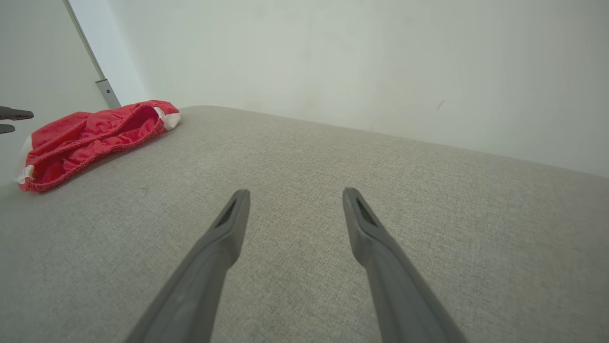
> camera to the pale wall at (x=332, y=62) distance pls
Approx. 18.7 inches
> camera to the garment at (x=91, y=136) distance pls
Approx. 13.1 inches
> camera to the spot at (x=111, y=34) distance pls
Approx. 33.6 inches
